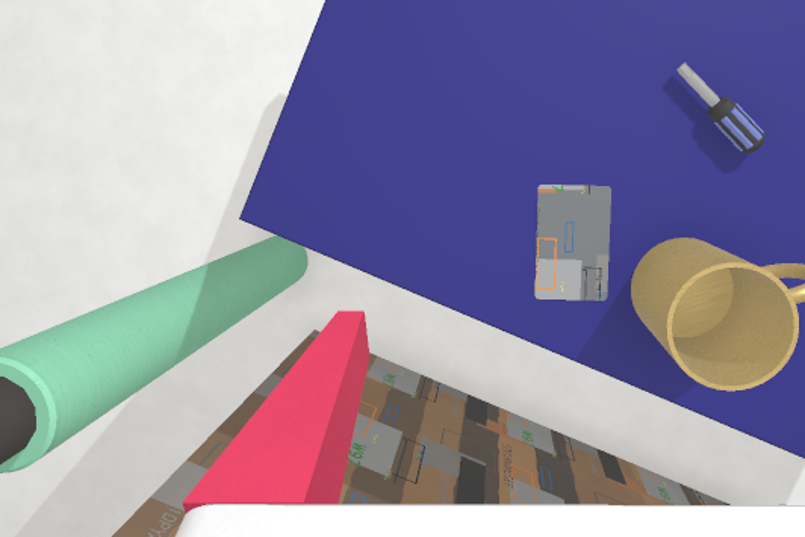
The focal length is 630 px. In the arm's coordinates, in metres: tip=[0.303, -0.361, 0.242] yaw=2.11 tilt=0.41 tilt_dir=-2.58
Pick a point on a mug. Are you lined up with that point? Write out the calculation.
Mug: at (721, 310)
Spot straight below the gripper: (527, 205)
Error right in the image ≈ 0.143 m
Error up in the image ≈ -0.078 m
Image right, in the arm's axes = (cos(yaw), sin(yaw)) = (cos(2.11), sin(2.11)) = (-0.513, 0.858)
Image up, in the arm's axes = (-sin(yaw), cos(yaw)) = (-0.858, -0.513)
Move = error right × image right + error up × image up = 0.143 × (-0.513, 0.858) + (-0.078) × (-0.858, -0.513) = (-0.006, 0.163) m
Target = tip + move = (0.303, -0.361) + (-0.006, 0.163) = (0.297, -0.198) m
Length of the move = √((-0.006)² + 0.163²) = 0.163 m
Lined up (within 0.02 m)? 0.163 ≥ 0.02, so no
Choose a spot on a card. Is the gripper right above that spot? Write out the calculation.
Card: at (572, 242)
Spot straight below the gripper: (527, 205)
Error right in the image ≈ 0.034 m
Error up in the image ≈ -0.027 m
Image right, in the arm's axes = (cos(yaw), sin(yaw)) = (cos(2.11), sin(2.11)) = (-0.513, 0.858)
Image up, in the arm's axes = (-sin(yaw), cos(yaw)) = (-0.858, -0.513)
Move = error right × image right + error up × image up = 0.034 × (-0.513, 0.858) + (-0.027) × (-0.858, -0.513) = (0.006, 0.043) m
Target = tip + move = (0.303, -0.361) + (0.006, 0.043) = (0.309, -0.318) m
Length of the move = √(0.006² + 0.043²) = 0.043 m
Lined up (within 0.02 m)? 0.043 ≥ 0.02, so no
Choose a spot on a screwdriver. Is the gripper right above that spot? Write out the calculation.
Screwdriver: at (727, 114)
Spot straight below the gripper: (527, 205)
Error right in the image ≈ 0.137 m
Error up in the image ≈ 0.066 m
Image right, in the arm's axes = (cos(yaw), sin(yaw)) = (cos(2.11), sin(2.11)) = (-0.513, 0.858)
Image up, in the arm's axes = (-sin(yaw), cos(yaw)) = (-0.858, -0.513)
Move = error right × image right + error up × image up = 0.137 × (-0.513, 0.858) + 0.066 × (-0.858, -0.513) = (-0.127, 0.084) m
Target = tip + move = (0.303, -0.361) + (-0.127, 0.084) = (0.176, -0.277) m
Length of the move = √((-0.127)² + 0.084²) = 0.152 m
Lined up (within 0.02 m)? 0.152 ≥ 0.02, so no
